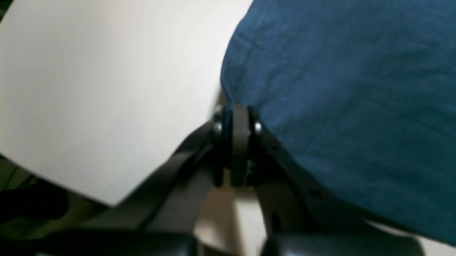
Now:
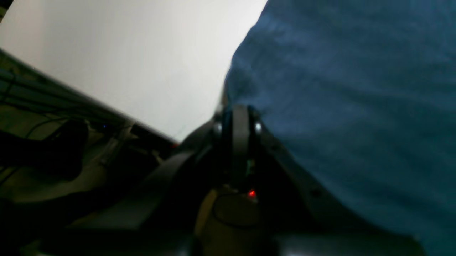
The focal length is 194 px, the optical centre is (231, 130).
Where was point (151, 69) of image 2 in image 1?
[115, 140]
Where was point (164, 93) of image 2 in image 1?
[129, 165]
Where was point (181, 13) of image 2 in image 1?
[145, 78]
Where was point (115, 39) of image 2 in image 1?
[77, 108]
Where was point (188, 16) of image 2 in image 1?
[152, 81]
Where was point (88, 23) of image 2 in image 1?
[49, 91]
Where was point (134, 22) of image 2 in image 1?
[97, 89]
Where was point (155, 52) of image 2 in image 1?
[119, 120]
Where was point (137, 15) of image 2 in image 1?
[99, 81]
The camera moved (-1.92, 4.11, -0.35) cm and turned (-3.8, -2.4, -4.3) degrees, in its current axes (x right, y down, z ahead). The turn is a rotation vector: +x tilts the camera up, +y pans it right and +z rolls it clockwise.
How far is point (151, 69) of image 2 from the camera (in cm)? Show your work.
Match in image 1: (115, 140)
Lens distortion: small
With the camera's turn undone = (115, 140) rotated by (3.8, 2.4, 4.3) degrees = (126, 119)
Parallax in y = 119 - 69 = 50 px
Pixels from centre = 119 - 130 = -11 px
Depth = (focal length × move down - pixels from centre × move ahead) / parallax = (194 × 4.11 - (-11) × (-0.35)) / 50 = (797.34 - 3.85) / 50 = 793.49 / 50 = 15.9 cm
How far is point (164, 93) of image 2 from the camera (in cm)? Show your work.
Match in image 1: (129, 165)
Lens distortion: small
With the camera's turn undone = (129, 165) rotated by (3.8, 2.4, 4.3) degrees = (138, 144)
Parallax in y = 144 - 93 = 51 px
Pixels from centre = 144 - 130 = 14 px
Depth = (focal length × move down - pixels from centre × move ahead) / parallax = (194 × 4.11 - 14 × (-0.35)) / 51 = (797.34 - (-4.9)) / 51 = 802.24 / 51 = 15.7 cm
